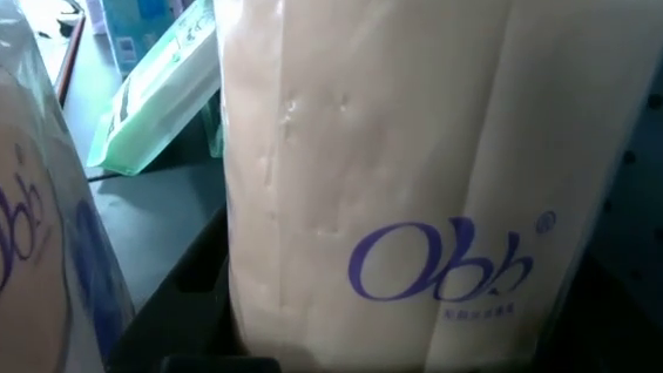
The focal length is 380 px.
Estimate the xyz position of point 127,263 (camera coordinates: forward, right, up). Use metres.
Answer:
(0.309, -0.160, -0.061)

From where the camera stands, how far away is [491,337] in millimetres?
67

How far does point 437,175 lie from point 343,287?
0.078ft

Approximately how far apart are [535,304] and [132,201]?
386 millimetres

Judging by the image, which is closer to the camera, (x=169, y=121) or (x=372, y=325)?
(x=372, y=325)

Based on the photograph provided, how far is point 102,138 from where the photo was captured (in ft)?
1.367

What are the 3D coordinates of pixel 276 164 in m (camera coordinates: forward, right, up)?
(0.060, -0.008, 0.003)

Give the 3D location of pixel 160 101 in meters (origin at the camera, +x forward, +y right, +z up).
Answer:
(0.376, -0.163, 0.081)

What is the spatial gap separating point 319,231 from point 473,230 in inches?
0.92

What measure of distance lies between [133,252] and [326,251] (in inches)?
12.03

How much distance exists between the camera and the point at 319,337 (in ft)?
0.221

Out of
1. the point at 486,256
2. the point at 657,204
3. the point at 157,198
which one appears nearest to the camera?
the point at 486,256

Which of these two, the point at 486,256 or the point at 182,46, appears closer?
the point at 486,256

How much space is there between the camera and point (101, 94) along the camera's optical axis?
59.6 cm

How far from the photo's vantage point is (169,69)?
1.233ft

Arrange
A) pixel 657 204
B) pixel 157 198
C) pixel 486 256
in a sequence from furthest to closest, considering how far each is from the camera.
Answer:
pixel 157 198
pixel 657 204
pixel 486 256

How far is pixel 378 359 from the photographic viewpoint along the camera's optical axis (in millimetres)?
67

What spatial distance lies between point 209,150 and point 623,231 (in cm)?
40.8

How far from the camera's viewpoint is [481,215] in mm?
56

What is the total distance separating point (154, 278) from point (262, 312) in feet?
0.849

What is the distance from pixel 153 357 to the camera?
6.8 cm

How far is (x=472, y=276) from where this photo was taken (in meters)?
0.061

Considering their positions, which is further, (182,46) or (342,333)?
(182,46)
